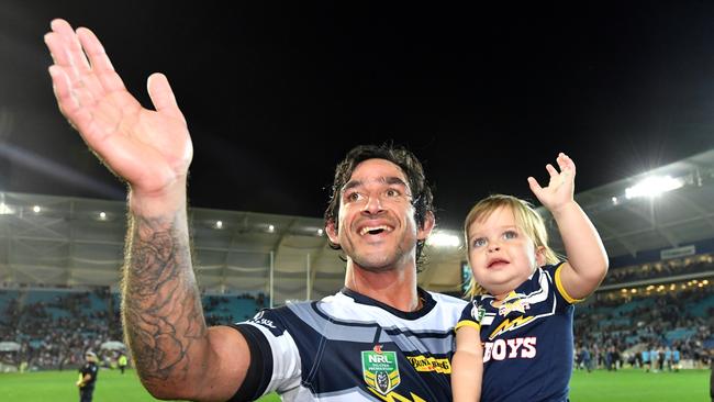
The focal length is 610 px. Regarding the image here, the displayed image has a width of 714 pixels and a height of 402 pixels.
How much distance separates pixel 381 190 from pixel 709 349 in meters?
37.1

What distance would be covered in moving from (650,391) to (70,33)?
18.2 metres

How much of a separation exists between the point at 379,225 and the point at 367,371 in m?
0.79

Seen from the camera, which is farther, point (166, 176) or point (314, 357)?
point (314, 357)

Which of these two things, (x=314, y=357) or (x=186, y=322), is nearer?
(x=186, y=322)

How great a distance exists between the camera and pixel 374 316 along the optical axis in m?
2.93

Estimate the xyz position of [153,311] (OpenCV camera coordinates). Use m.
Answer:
(-0.69, 0.37, 2.05)

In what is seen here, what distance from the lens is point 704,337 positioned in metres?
37.3

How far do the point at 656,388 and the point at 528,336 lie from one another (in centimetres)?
1750

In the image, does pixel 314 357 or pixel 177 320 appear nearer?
pixel 177 320

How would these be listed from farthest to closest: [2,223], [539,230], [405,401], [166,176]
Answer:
1. [2,223]
2. [539,230]
3. [405,401]
4. [166,176]

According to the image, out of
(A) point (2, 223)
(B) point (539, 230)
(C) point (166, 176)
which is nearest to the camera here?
(C) point (166, 176)

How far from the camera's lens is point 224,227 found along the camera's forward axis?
41.5m

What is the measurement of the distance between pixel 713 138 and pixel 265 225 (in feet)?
88.9

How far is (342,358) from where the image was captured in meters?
2.69

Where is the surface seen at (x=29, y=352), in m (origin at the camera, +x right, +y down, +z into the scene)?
(-20.87, 9.61, 38.50)

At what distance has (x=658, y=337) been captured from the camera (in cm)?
3897

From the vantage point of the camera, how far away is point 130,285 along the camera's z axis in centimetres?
207

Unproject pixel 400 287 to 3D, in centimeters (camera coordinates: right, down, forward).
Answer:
(23, 46, 322)

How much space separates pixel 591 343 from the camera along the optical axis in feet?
128

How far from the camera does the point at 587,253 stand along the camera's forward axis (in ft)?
9.27

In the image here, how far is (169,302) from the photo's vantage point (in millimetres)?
2068

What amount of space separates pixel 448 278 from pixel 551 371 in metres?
46.8
